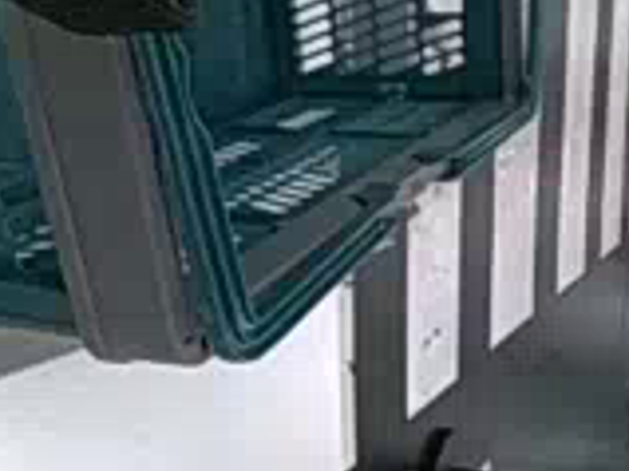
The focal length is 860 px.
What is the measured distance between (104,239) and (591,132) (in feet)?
14.524

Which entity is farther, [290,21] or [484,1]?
[290,21]

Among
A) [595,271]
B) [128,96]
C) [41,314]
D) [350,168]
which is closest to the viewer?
[128,96]

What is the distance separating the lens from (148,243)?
0.755ft

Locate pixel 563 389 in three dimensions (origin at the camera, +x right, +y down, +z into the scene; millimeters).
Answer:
(1306, 815, 4349)

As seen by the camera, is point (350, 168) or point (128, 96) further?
point (350, 168)

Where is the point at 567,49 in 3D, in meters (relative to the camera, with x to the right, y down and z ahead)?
(1.150, -0.856, 3.811)

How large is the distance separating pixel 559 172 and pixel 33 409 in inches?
145.74

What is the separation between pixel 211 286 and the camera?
234 mm

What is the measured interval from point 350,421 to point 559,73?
2120 mm

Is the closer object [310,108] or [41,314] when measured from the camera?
[41,314]

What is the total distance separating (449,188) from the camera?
274.5cm

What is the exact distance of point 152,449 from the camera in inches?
18.14

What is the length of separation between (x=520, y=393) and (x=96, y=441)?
3400mm

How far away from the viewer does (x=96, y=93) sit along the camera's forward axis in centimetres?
22.3

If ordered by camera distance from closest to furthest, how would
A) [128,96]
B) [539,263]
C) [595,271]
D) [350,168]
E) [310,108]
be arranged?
[128,96], [350,168], [310,108], [539,263], [595,271]

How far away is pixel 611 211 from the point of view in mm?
4944

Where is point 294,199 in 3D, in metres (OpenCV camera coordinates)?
(-0.006, -0.014, 0.345)

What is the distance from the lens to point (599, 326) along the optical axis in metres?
5.024

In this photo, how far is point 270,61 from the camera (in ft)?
1.746

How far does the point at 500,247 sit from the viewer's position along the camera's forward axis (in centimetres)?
324.1

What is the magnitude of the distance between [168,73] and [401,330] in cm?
233.8

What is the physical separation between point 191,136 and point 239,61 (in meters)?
0.296
